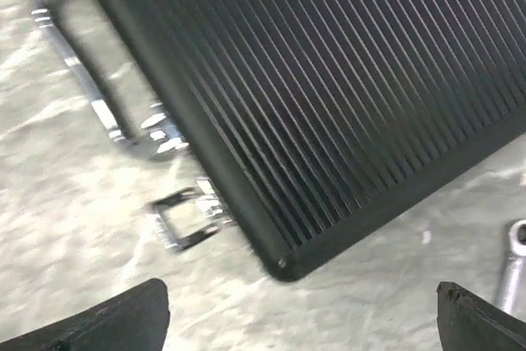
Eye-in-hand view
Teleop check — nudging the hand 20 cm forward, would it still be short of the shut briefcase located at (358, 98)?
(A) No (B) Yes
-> A
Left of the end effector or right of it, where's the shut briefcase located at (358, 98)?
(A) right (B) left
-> A
